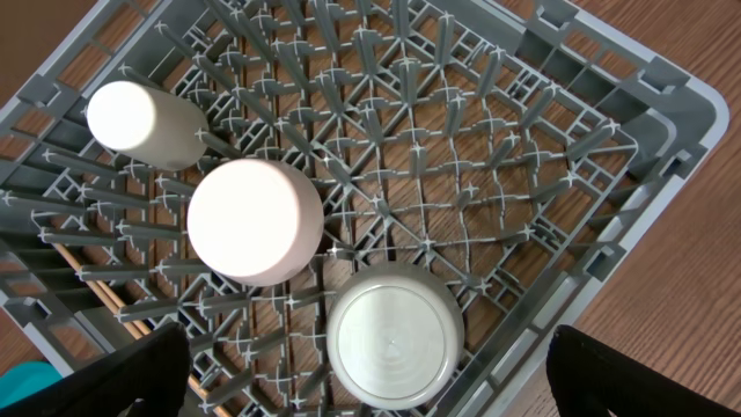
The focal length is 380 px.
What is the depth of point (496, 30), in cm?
36.1
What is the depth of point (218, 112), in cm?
41.3
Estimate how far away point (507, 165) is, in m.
0.372
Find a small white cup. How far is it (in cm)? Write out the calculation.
Position in the image: (145, 122)
Edge pixels: (135, 158), (160, 90)
Span in the image = sqrt((160 - 135)^2 + (158 - 90)^2) = 72 px
True span: about 6.1 cm
Distance from the camera = focal length * true span / span in the image = 380 * 6.1 / 72 = 32.2 cm
